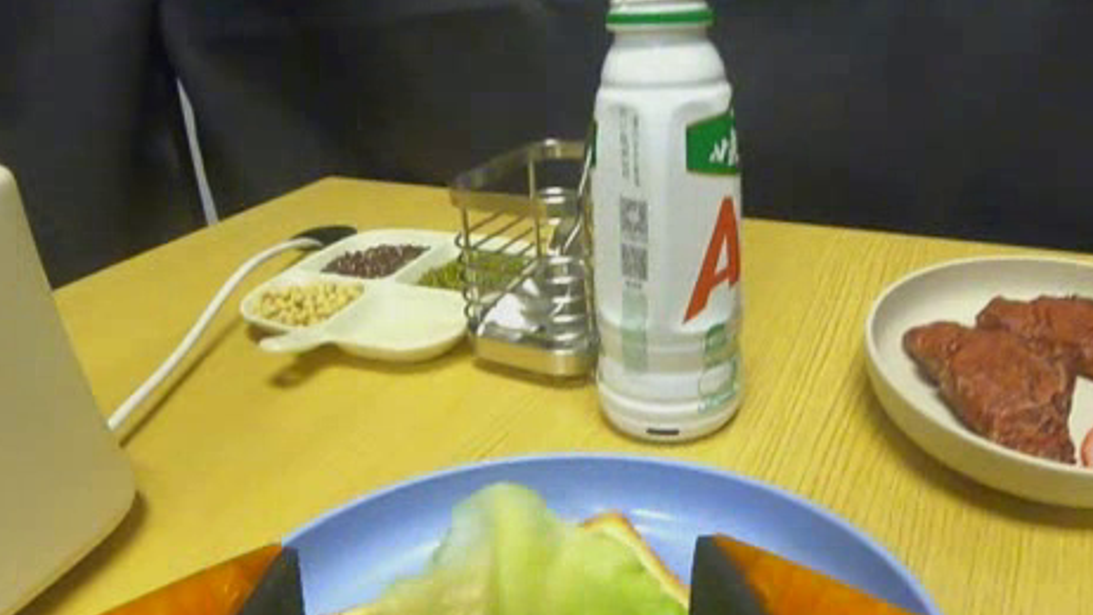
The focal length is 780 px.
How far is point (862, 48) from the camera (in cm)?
52.8
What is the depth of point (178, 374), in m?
0.409
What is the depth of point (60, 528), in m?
0.235
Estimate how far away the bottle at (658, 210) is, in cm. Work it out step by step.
Physical size ≈ 5.7 cm
Opposite edges: (587, 210), (741, 210)
Size in pixels = 741 − 587 = 154 px
Distance = focal length × physical size ÷ size in pixels = 780 × 5.7 ÷ 154 = 28.9 cm
